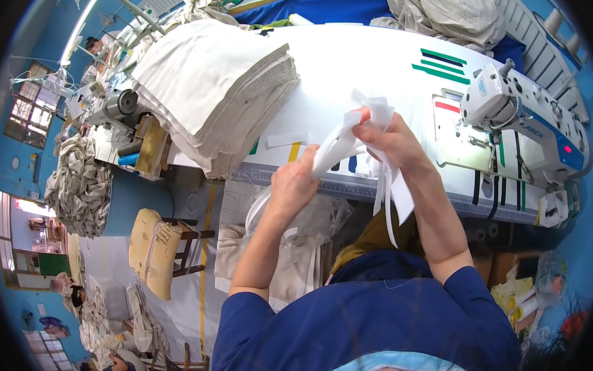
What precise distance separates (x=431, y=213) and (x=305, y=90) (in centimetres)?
38.7

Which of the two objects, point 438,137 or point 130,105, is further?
point 130,105

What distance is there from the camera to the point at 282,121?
47.6 cm

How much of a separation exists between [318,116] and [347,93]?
3.48 inches

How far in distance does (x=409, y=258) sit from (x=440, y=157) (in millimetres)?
241

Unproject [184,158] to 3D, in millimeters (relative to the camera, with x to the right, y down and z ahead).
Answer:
(-337, -80, 553)

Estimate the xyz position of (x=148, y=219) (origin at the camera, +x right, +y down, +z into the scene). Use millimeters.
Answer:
(-741, 169, 833)

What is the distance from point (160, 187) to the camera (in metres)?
1.373

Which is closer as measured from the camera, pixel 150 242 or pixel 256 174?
pixel 256 174

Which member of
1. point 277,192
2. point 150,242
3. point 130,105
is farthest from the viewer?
point 150,242

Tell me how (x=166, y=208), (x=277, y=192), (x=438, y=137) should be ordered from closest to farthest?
(x=277, y=192)
(x=438, y=137)
(x=166, y=208)

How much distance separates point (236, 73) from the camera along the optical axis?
12.49 inches

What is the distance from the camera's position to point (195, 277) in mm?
1249

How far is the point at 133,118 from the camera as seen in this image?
1.800 feet

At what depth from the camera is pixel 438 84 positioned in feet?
1.289

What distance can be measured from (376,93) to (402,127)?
212 millimetres

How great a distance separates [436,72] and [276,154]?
0.487 meters

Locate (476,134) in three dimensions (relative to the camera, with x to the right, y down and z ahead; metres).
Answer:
(0.442, -0.124, 0.351)

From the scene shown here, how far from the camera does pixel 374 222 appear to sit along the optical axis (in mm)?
595

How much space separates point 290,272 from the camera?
69.4 cm

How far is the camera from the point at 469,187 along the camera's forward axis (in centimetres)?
34.8

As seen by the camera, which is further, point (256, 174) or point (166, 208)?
point (166, 208)

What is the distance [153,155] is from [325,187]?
548 millimetres
